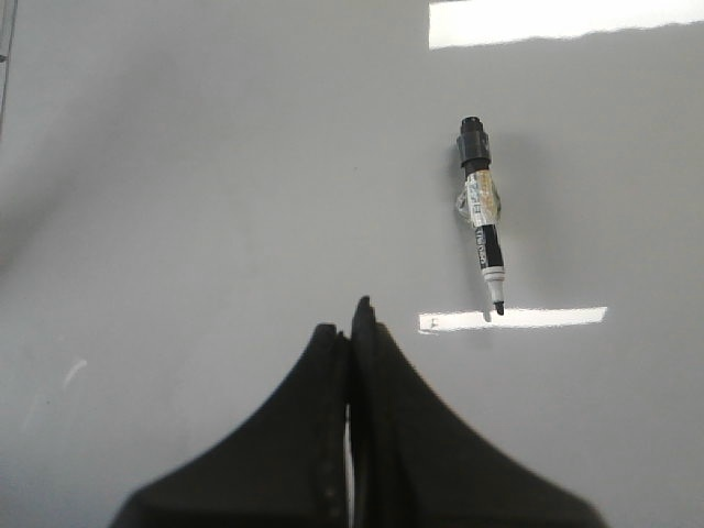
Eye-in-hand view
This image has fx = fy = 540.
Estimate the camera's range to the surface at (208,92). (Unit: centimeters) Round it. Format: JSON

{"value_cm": 42}

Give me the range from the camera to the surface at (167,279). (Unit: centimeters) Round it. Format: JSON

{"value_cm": 39}

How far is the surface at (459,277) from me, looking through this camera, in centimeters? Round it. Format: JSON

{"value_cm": 37}

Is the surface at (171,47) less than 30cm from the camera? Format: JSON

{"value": false}

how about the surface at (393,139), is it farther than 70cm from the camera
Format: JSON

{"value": false}

